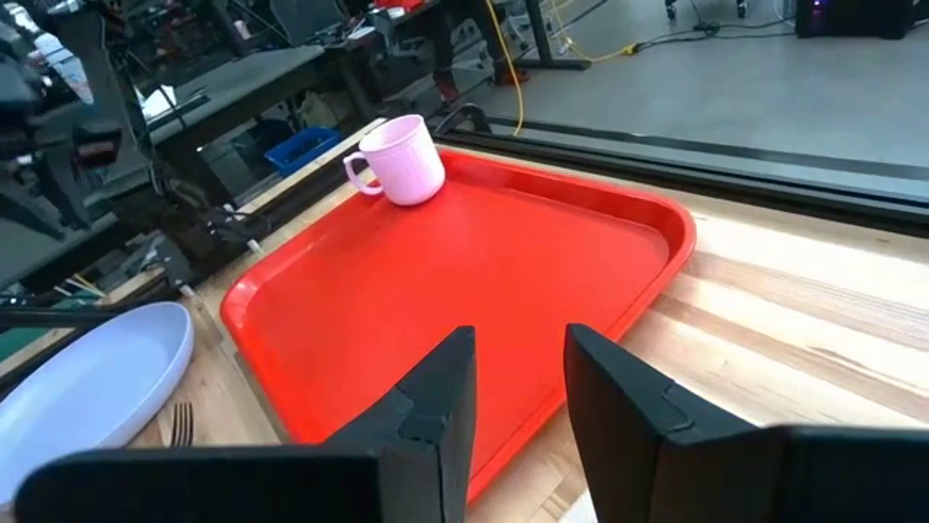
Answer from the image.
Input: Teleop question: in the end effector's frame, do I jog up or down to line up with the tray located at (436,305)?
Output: Down
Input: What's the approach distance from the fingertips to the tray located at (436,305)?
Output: About 0.310 meters
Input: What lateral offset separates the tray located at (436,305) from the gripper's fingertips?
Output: 0.046 meters left
